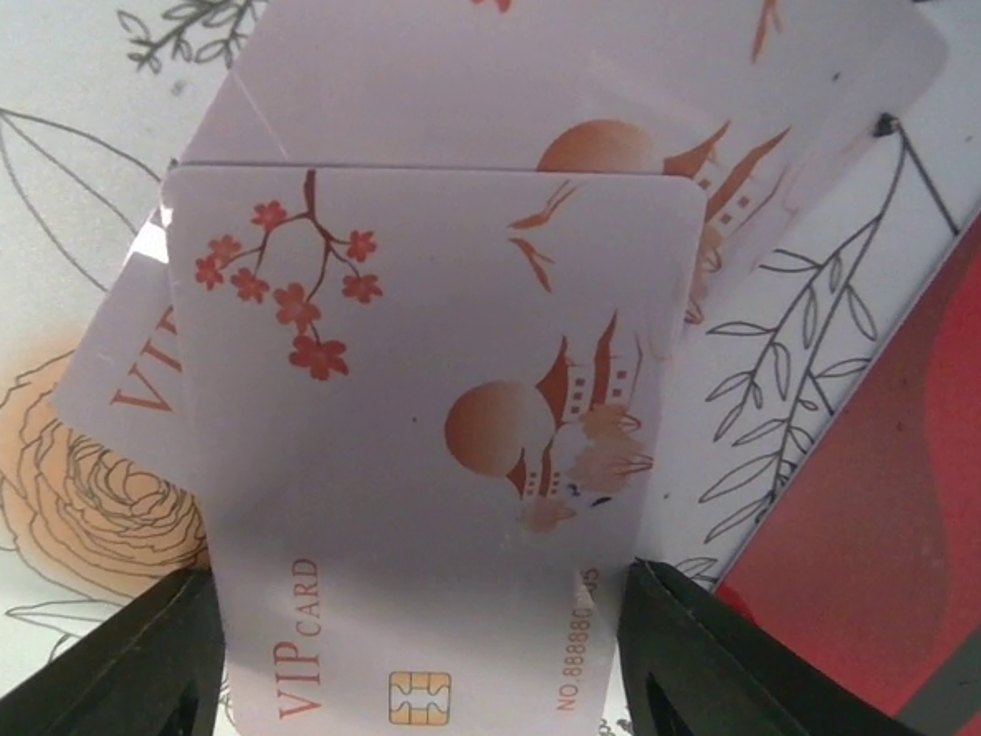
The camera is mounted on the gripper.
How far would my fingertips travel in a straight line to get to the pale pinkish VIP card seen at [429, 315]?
approximately 43 millimeters
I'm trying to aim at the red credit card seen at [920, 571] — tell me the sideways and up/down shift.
right: 64 millimeters, up: 7 millimeters
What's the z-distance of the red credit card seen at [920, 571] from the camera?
approximately 92 millimeters
